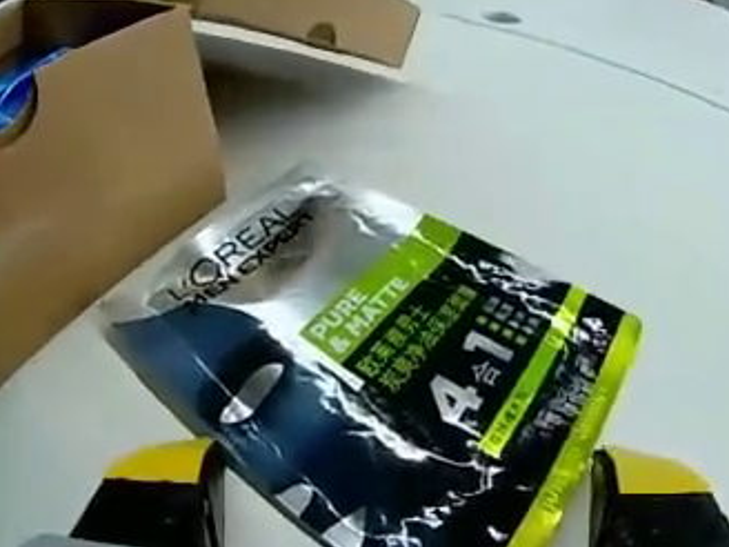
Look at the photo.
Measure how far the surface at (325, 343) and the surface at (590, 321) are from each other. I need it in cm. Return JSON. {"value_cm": 9.1}
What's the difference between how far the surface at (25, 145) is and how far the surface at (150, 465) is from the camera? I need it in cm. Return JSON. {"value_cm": 2.3}
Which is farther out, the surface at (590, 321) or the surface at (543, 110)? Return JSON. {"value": "surface at (543, 110)"}
